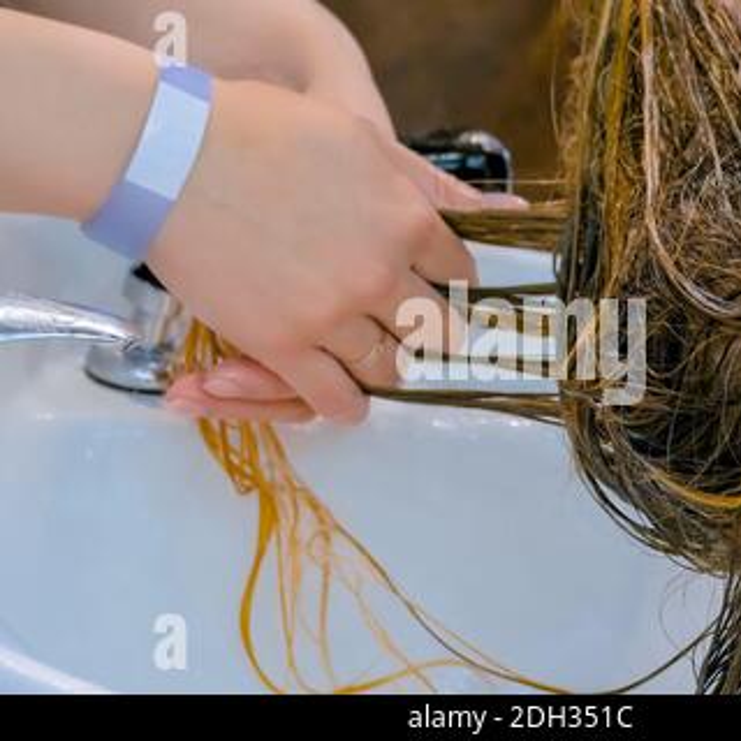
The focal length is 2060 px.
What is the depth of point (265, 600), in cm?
73.3
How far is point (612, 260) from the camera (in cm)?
59.7
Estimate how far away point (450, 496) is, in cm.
75.0
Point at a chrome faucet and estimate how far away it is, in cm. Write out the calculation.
Location: (147, 343)
Edges: (123, 390), (160, 283)
Apparent span = sqrt((160 - 123)^2 + (390 - 283)^2) = 113 px
Real span: about 4.1 cm
Depth = focal length * real span / apparent span = 2060 * 4.1 / 113 = 74.7 cm
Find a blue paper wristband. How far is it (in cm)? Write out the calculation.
Location: (156, 165)
Edges: (116, 251), (200, 70)
Apparent span = sqrt((200 - 116)^2 + (251 - 70)^2) = 200 px
Real span: about 5.9 cm
Depth = focal length * real span / apparent span = 2060 * 5.9 / 200 = 60.8 cm
